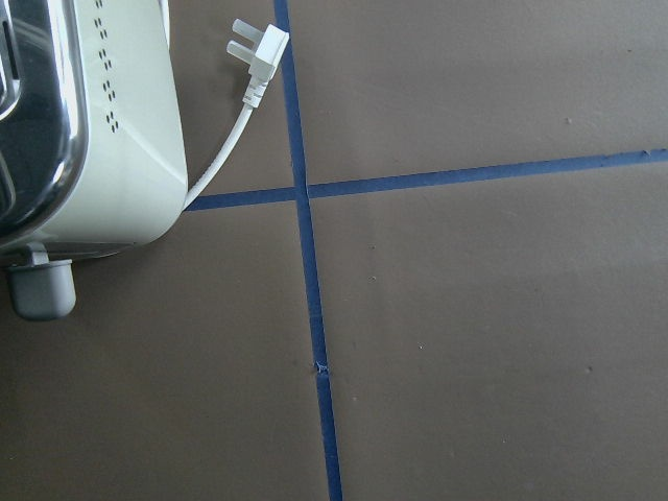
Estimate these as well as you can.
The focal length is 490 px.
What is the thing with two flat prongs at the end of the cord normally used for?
It goes into a wall outlet to supply electricity to a device.

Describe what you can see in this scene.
A white appliance with a shiny metal top and a grey knob or lever sits at the upper left on a brown surface. Its white power cord ends in a plug that lies loose on the surface. Blue lines cross the surface and divide it into sections.

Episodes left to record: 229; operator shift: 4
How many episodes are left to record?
There are 229 episodes left to record.

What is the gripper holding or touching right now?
No gripper is visible.

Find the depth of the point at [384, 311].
About 36.5 centimetres.

